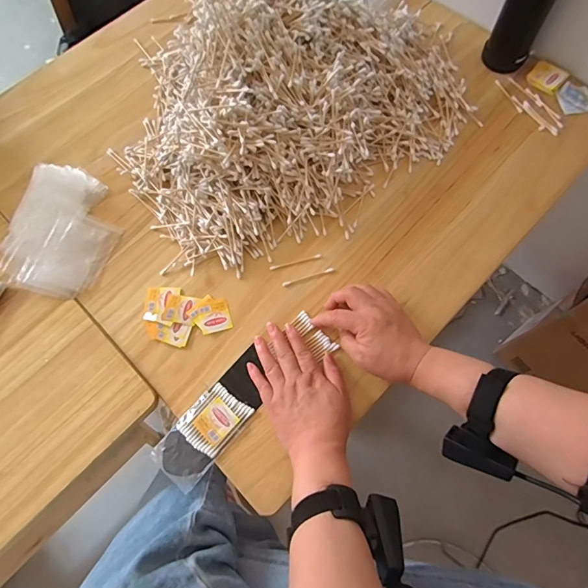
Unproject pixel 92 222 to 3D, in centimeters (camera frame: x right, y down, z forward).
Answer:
(-28.7, -10.2, 58.9)

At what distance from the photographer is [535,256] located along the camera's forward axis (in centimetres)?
100.4

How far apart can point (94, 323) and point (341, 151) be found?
15.61 inches

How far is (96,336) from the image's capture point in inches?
21.20

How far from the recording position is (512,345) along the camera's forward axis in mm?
929

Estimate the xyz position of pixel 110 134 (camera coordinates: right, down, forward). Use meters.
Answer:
(-0.291, -0.254, 0.657)

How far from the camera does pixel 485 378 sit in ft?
1.326

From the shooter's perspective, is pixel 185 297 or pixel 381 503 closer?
pixel 381 503

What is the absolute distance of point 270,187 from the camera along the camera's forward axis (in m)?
0.562

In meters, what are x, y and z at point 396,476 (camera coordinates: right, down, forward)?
(0.233, 0.415, 0.938)

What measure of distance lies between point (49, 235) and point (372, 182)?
459 mm

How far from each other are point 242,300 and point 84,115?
42.2cm

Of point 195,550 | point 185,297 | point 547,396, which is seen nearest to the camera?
point 547,396

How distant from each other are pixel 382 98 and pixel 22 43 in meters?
1.554

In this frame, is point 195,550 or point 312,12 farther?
point 312,12

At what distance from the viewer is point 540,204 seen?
57.7 centimetres

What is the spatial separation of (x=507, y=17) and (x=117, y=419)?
0.779 meters

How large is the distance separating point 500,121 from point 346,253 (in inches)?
12.98

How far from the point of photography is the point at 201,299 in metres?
0.550

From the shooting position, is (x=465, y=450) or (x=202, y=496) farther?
(x=202, y=496)

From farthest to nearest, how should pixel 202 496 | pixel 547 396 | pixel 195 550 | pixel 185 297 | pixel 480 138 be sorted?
pixel 480 138 > pixel 185 297 > pixel 202 496 > pixel 195 550 > pixel 547 396

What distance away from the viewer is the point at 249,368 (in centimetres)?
51.1

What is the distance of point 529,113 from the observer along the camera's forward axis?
0.631 metres
